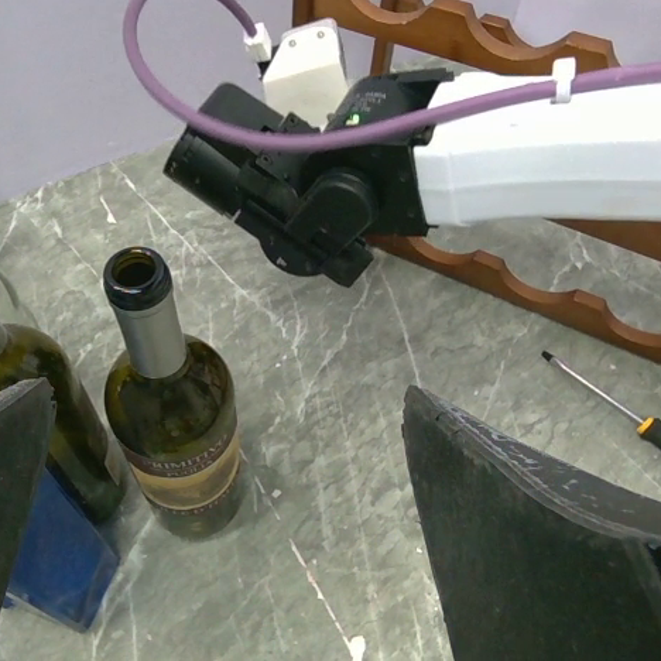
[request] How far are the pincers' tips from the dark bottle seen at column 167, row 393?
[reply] Something like 17.5cm.
